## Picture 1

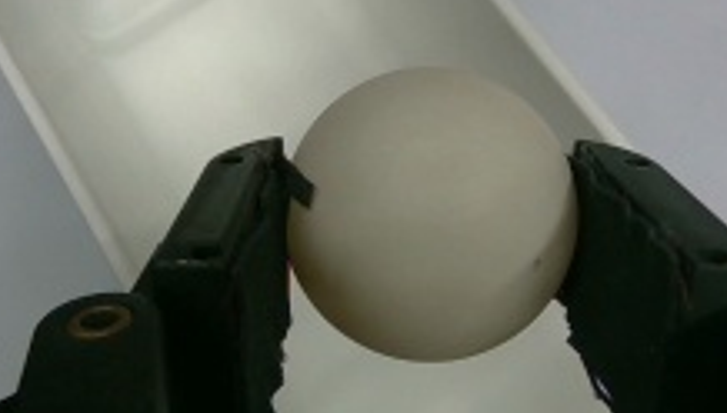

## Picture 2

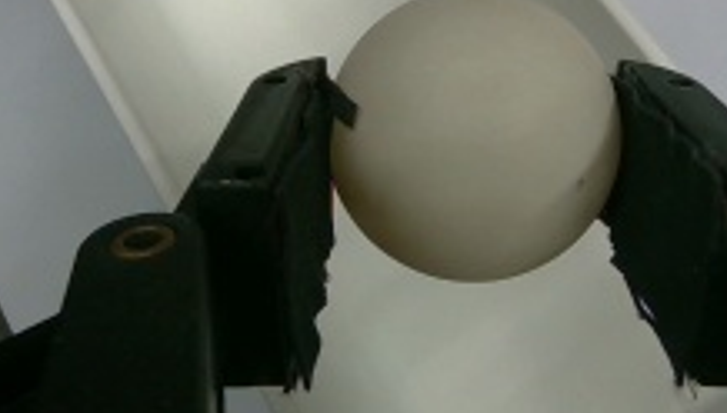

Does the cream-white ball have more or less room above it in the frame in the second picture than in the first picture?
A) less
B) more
A
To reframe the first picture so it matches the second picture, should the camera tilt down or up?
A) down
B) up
A
